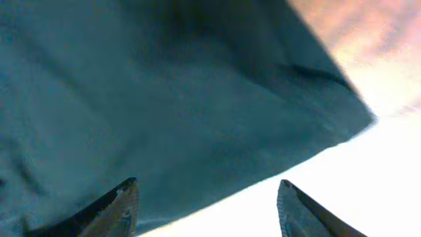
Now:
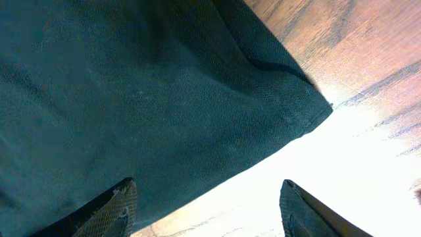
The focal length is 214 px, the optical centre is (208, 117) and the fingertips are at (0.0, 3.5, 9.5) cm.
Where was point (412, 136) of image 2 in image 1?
out of view
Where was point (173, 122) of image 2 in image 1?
[208, 124]
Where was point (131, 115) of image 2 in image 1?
[166, 114]
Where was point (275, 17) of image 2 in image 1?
[323, 23]
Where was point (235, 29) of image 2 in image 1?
[279, 33]
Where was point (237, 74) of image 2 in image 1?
[278, 79]
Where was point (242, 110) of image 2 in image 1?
[280, 116]
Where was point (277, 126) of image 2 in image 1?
[315, 134]
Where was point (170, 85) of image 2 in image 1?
[208, 86]
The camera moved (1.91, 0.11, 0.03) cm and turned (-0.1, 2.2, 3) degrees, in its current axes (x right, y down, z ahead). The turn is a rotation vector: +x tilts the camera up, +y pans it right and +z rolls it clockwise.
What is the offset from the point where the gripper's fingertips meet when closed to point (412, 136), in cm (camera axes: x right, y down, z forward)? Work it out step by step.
Same point in image 1: out of view, so can't triangulate
Depth ≈ 13.2 cm
Right of the camera = (x − centre x) × depth ÷ focal length = (412 − 208) × 13.2 ÷ 214 = 12.6 cm
Down from the camera = (y − centre y) × depth ÷ focal length = (136 − 117) × 13.2 ÷ 214 = 1.2 cm
Offset = (right, down, depth) − fingertips = (12.6, 1.2, 13.2) − (0.0, 3.5, 9.5) = (12.6, -2.3, 3.7) cm
Between the fingers? no
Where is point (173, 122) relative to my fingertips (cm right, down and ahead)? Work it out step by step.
Same point in image 1: (208, 124)
Lens distortion: small
With the camera's turn undone = (208, 124) rotated by (0.1, -2.2, -3) degrees = (200, 124)
Disparity in x = 200 − 173 = 27 px
Pixels from centre = 200 − 208 = -8 px
Depth = (focal length × move right − pixels from centre × move ahead) ÷ disparity = (214 × 1.91 − (-8) × 0.03) ÷ 27 = (408.74 − (-0.24)) ÷ 27 = 408.98 ÷ 27 = 15.1 cm
Right of the camera = (x − centre x) × depth ÷ focal length = (173 − 208) × 15.1 ÷ 214 = -2.5 cm
Down from the camera = (y − centre y) × depth ÷ focal length = (122 − 117) × 15.1 ÷ 214 = 0.4 cm
Offset = (right, down, depth) − fingertips = (-2.5, 0.4, 15.1) − (0.0, 3.5, 9.5) = (-2.5, -3.1, 5.6) cm
Between the fingers? no
